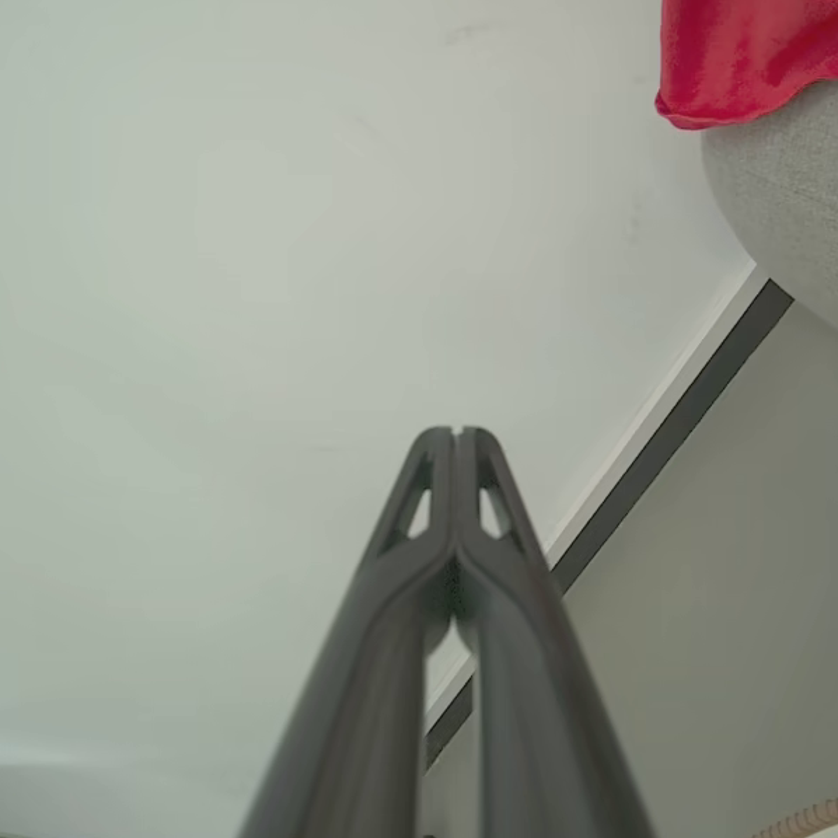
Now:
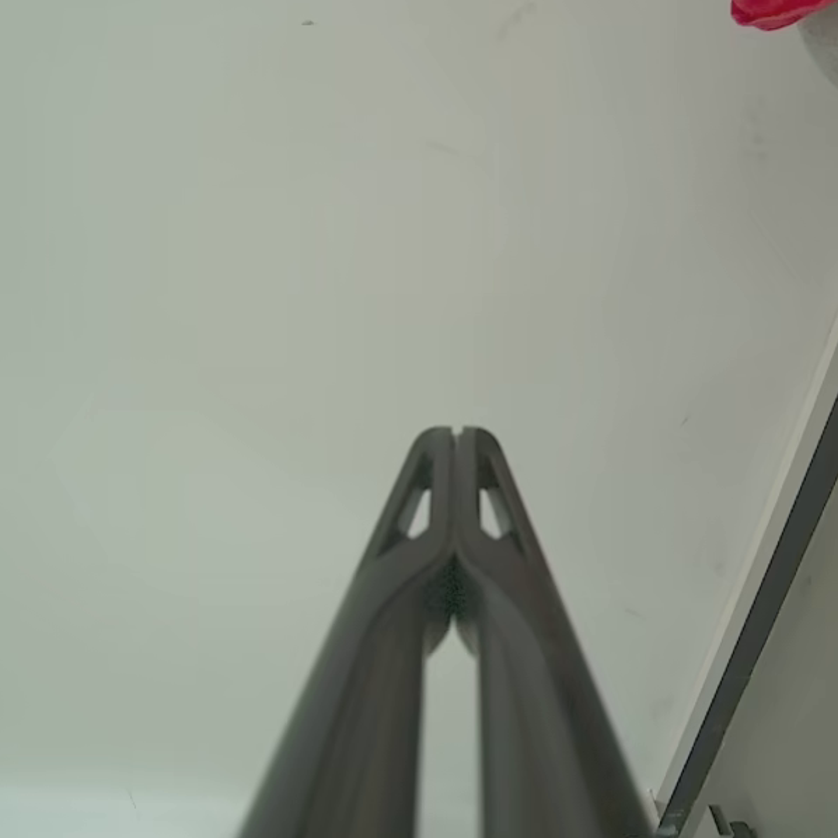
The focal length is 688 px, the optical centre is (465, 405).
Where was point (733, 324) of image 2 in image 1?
[565, 376]
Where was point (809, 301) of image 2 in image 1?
[632, 378]
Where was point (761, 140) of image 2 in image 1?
[638, 225]
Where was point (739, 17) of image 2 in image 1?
[659, 107]
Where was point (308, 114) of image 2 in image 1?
[239, 30]
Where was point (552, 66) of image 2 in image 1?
[486, 86]
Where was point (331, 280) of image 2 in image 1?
[204, 202]
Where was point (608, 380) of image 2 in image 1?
[443, 391]
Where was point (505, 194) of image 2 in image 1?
[405, 184]
